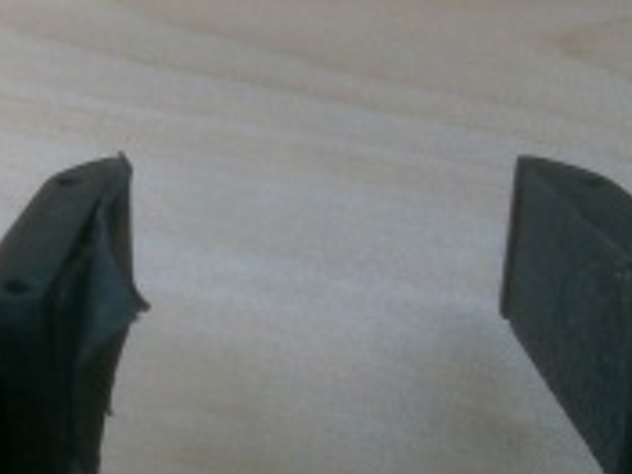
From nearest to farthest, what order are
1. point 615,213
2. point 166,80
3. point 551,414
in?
1. point 615,213
2. point 551,414
3. point 166,80

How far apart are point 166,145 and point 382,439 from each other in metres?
0.066

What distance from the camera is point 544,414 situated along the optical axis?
12.9cm

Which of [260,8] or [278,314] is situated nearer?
[278,314]

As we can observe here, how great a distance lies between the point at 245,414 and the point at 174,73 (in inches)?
2.65

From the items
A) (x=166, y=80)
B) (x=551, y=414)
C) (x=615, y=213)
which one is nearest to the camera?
(x=615, y=213)

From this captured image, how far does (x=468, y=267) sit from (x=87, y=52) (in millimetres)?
86

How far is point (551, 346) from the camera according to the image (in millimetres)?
93

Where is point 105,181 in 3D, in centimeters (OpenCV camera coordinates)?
(-2.5, -0.7, 9.1)

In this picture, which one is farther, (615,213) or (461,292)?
(461,292)

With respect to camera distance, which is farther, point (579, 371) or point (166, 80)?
point (166, 80)

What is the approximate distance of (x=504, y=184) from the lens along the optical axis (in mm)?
142

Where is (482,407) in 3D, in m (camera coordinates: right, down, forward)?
(0.026, 0.027, 0.130)

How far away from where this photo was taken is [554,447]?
0.418ft

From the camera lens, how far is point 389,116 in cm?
14.7

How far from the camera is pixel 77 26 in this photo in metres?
0.158

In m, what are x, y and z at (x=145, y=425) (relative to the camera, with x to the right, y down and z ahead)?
(-0.028, 0.031, 0.131)

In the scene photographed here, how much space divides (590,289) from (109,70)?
107 millimetres

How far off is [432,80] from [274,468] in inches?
2.97

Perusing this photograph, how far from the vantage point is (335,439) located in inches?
5.07

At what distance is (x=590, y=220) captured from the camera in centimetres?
8.3

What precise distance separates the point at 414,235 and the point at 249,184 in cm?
3.1

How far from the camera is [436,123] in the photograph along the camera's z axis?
0.146 m
